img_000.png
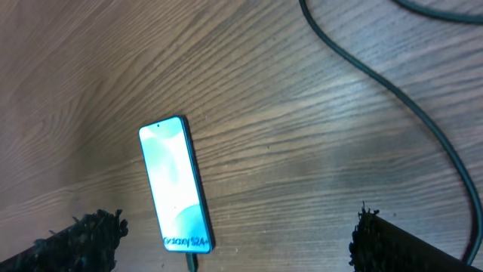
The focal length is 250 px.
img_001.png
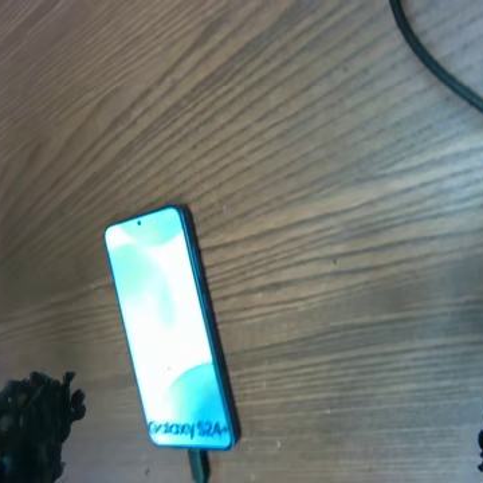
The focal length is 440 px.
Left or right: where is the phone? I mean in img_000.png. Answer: left
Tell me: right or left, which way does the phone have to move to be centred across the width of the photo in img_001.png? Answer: right
